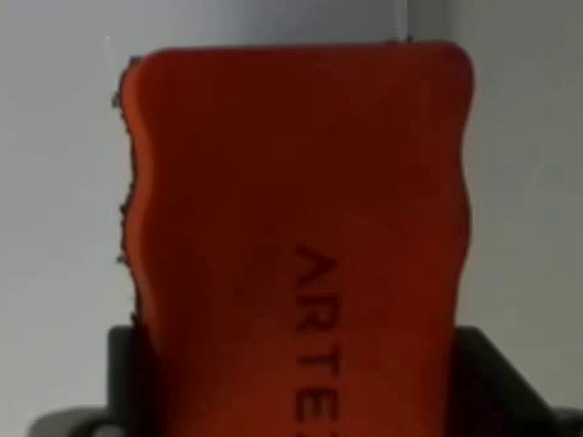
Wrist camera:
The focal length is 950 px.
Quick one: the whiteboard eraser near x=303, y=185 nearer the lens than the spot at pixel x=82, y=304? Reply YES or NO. YES
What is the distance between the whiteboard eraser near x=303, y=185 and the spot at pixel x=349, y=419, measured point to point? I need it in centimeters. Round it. About 4 centimeters apart.
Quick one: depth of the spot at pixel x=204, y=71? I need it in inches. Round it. Somewhere near 6 inches.
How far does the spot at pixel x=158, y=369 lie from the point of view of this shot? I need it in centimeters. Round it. Around 15 centimeters.
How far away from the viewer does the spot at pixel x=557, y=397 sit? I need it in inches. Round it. About 21 inches.
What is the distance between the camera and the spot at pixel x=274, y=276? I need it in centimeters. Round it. 15 centimeters, roughly.
